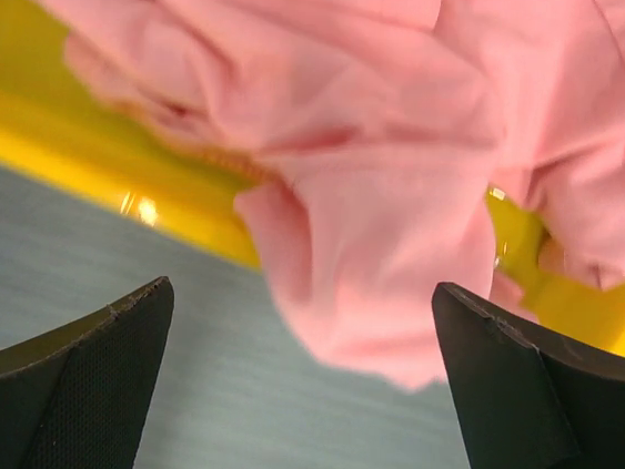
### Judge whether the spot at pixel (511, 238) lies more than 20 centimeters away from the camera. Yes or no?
Yes.

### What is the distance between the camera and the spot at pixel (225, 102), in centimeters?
18.7 centimeters.

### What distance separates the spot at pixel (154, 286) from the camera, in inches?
5.3 inches.

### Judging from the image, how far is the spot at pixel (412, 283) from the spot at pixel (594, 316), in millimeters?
101 millimeters.

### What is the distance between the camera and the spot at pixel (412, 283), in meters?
0.177 meters.

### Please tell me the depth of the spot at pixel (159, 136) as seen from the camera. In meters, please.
0.210 meters.

